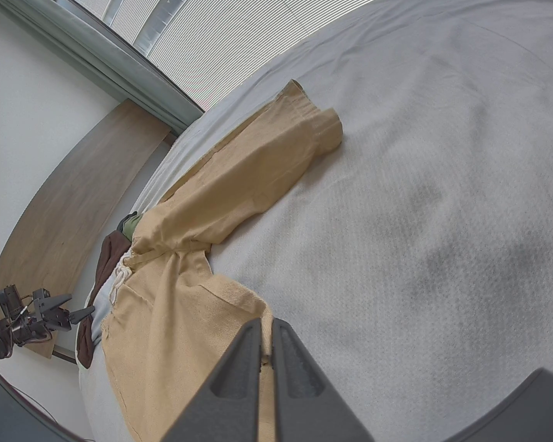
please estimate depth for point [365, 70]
Close to 204 mm.

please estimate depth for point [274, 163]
Close to 165 mm.

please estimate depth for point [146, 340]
Close to 184 mm.

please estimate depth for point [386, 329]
Close to 79 mm.

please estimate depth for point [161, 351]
Close to 141 mm.

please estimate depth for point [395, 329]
Close to 76 mm.

